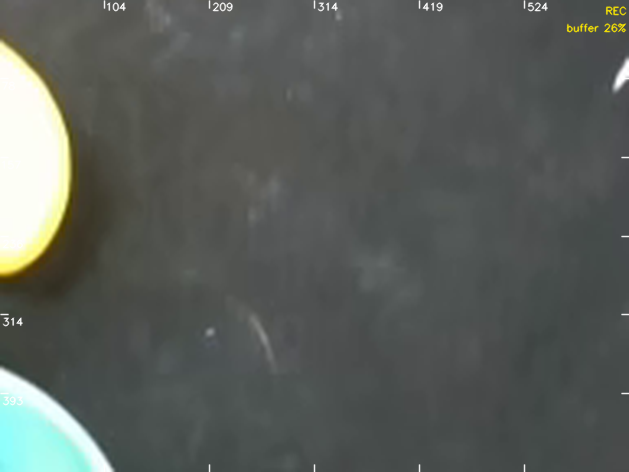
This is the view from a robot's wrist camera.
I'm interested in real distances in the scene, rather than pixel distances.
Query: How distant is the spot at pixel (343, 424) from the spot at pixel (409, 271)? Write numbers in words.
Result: Five centimetres.
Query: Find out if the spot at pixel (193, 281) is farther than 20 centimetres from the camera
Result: Yes.
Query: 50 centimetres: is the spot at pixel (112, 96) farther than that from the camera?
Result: No.
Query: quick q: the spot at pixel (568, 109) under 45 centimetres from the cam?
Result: Yes.
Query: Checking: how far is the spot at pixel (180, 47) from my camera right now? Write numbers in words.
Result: Thirty-two centimetres.
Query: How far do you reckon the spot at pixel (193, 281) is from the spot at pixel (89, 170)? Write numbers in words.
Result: Four centimetres.
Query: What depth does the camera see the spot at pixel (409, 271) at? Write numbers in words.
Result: Thirty-two centimetres.
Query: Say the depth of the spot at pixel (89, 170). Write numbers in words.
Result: Thirty centimetres.
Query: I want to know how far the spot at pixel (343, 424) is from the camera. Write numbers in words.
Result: Twenty-nine centimetres.
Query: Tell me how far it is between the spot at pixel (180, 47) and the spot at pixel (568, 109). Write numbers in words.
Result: Thirteen centimetres.
